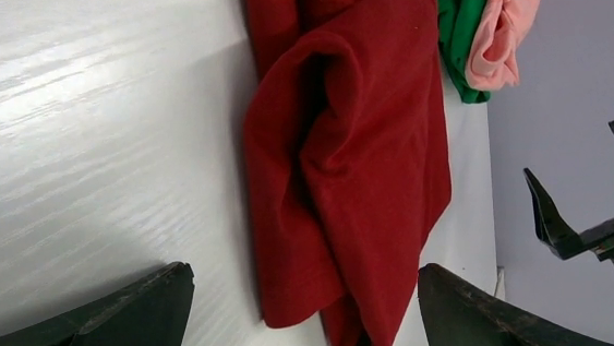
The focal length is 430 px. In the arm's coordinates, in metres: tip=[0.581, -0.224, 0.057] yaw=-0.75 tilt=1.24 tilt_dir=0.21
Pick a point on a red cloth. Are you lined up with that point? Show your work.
Red cloth: pixel (346, 129)
Spot straight below the gripper: (220, 258)
Error right in the image ~ 0.024 m
Error up in the image ~ 0.050 m
Image right, in the arm's axes = (cos(yaw), sin(yaw)) = (cos(-0.75), sin(-0.75)) = (0.732, -0.682)
Image up, in the arm's axes = (-sin(yaw), cos(yaw)) = (0.682, 0.732)
Move = error right * image right + error up * image up = 0.024 * (0.732, -0.682) + 0.050 * (0.682, 0.732) = (0.052, 0.020) m
Goal = tip + move = (0.581, -0.224) + (0.052, 0.020) = (0.633, -0.204) m
Distance to move = sqrt(0.052**2 + 0.020**2) = 0.056 m
Lined up (within 0.02 m)? 0.056 >= 0.02, so no
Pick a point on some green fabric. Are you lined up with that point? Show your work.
Green fabric: pixel (461, 0)
Spot straight below the gripper: (220, 258)
Error right in the image ~ 0.297 m
Error up in the image ~ 0.224 m
Image right, in the arm's axes = (cos(yaw), sin(yaw)) = (cos(-0.75), sin(-0.75)) = (0.732, -0.682)
Image up, in the arm's axes = (-sin(yaw), cos(yaw)) = (0.682, 0.732)
Move = error right * image right + error up * image up = 0.297 * (0.732, -0.682) + 0.224 * (0.682, 0.732) = (0.370, -0.039) m
Goal = tip + move = (0.581, -0.224) + (0.370, -0.039) = (0.951, -0.263) m
Distance to move = sqrt(0.370**2 + (-0.039)**2) = 0.372 m
Lined up (within 0.02 m)? 0.372 >= 0.02, so no
